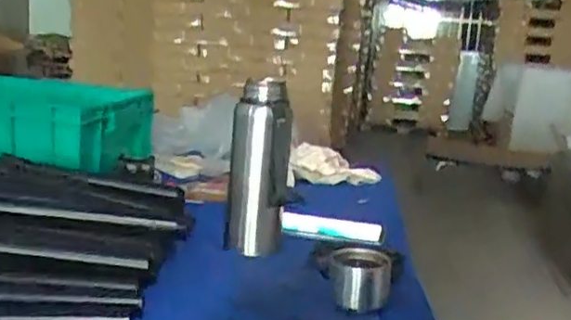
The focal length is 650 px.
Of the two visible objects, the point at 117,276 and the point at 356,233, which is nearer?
the point at 117,276

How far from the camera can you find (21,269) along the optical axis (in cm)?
64.6

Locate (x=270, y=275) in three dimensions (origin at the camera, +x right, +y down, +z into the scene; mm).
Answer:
(-18, 141, 801)

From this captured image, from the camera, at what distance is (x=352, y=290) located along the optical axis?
70.3 centimetres

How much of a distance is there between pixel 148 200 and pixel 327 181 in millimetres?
519

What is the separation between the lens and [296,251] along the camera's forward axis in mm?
874

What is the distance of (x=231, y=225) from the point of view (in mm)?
939

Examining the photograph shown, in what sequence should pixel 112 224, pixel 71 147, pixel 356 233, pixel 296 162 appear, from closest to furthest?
pixel 112 224
pixel 356 233
pixel 71 147
pixel 296 162

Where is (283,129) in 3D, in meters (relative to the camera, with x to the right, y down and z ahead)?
(-0.003, -0.040, 0.863)

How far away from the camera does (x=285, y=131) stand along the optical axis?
2.857ft

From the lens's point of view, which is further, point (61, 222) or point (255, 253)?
point (255, 253)

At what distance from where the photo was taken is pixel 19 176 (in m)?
0.793

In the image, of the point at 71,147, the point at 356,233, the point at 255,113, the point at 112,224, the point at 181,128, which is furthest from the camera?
the point at 181,128

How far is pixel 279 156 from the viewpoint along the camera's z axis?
0.867 m

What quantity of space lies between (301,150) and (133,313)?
793mm

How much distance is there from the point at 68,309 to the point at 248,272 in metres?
0.258

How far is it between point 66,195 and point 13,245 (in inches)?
5.00

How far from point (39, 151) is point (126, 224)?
1.314ft

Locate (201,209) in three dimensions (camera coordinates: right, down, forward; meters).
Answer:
(-0.137, 0.080, 1.053)

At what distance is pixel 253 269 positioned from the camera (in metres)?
0.819

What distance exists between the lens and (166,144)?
1413mm

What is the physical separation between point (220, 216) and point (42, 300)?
442 millimetres

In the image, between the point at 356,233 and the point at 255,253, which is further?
the point at 356,233
